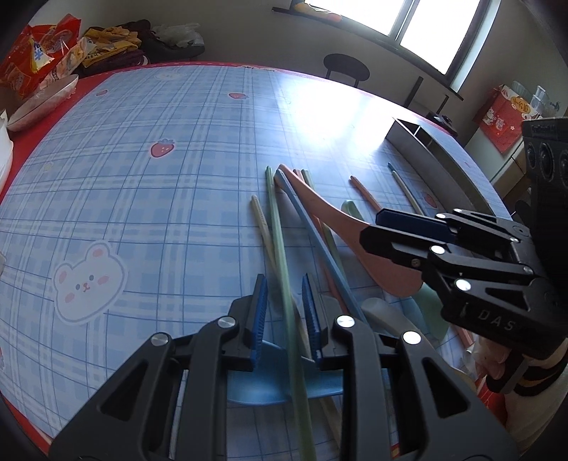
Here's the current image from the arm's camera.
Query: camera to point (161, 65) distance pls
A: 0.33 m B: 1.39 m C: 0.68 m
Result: A
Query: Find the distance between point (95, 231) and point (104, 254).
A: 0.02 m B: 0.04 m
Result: A
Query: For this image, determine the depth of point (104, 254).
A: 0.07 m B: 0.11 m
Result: B
